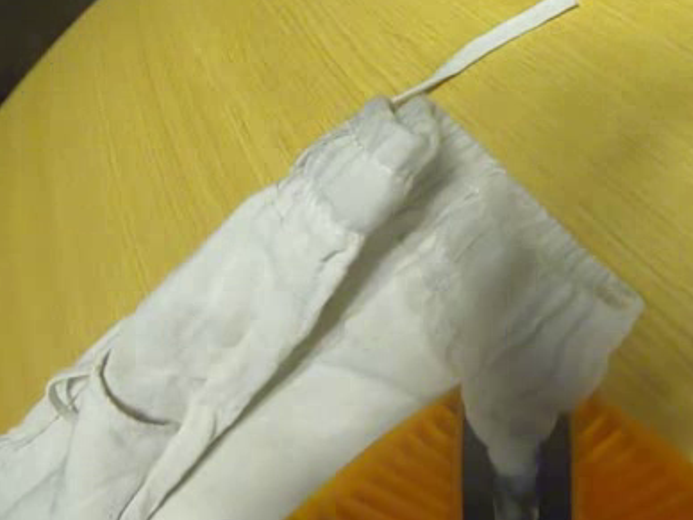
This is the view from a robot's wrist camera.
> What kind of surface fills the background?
A yellowish wood-grain tabletop
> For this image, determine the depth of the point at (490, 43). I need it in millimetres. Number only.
204
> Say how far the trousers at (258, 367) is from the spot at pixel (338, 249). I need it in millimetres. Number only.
55
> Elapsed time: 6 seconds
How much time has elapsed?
6 seconds have elapsed.
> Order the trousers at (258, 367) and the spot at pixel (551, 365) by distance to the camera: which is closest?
spot at pixel (551, 365)
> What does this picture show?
A gripper is holding part of a crumpled white garment with an elastic waistband and a cord, laid out on a yellowish wooden surface.
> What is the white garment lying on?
The white garment is lying on a wooden table.
